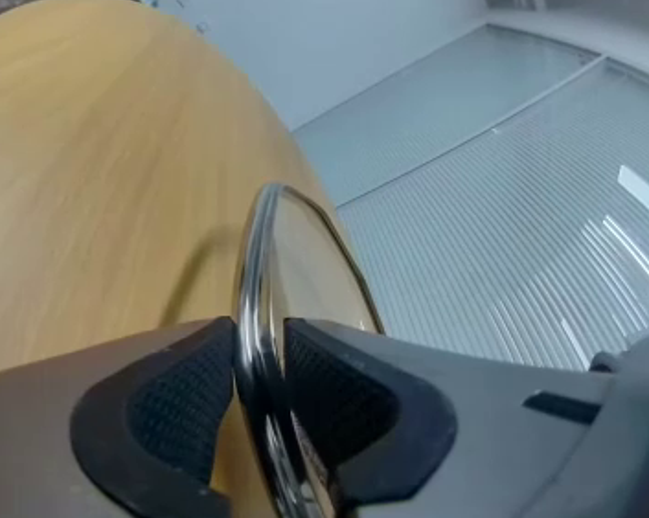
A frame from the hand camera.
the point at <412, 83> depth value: 5.6ft
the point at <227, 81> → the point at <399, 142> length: 4.1ft
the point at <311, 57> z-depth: 5.9ft
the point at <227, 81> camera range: 1.2ft
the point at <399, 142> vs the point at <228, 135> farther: the point at <399, 142>
